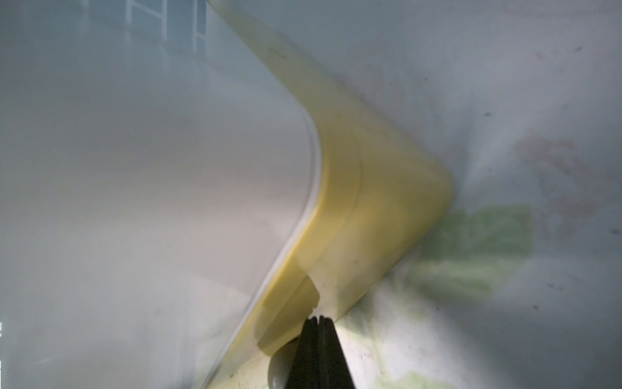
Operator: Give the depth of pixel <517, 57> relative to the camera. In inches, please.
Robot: 2.9
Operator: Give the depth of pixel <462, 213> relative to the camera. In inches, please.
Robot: 3.3
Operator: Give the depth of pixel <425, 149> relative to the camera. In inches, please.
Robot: 3.8
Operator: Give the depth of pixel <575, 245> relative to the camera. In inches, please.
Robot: 2.5
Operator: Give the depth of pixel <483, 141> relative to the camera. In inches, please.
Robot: 3.2
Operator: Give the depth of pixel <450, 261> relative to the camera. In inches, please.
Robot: 3.4
